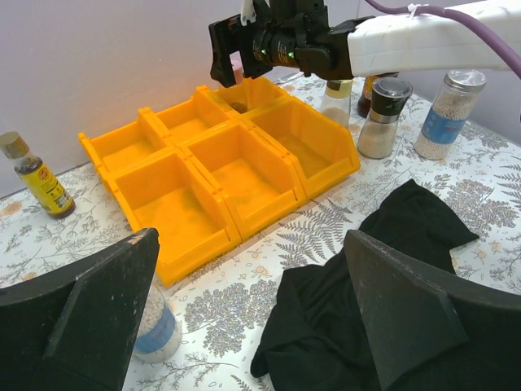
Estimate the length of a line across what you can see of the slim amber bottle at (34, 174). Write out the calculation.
Real size ≈ 3.7 cm
Edge pixels: (24, 182), (46, 166)
Apparent size = √((46 - 24)² + (182 - 166)²) = 27 px
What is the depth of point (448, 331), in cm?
7.0
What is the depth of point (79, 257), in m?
0.473
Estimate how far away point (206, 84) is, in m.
0.697
